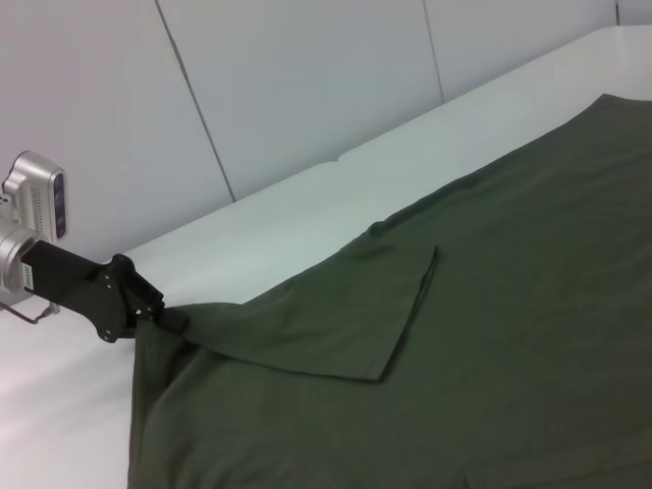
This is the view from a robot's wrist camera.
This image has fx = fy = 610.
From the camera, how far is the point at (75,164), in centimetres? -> 80.3 centimetres
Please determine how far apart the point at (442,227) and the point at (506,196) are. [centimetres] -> 8.0 centimetres
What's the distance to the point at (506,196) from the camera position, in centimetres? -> 64.4 centimetres
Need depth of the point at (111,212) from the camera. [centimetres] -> 84.3 centimetres
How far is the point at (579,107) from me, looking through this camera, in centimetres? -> 81.1 centimetres
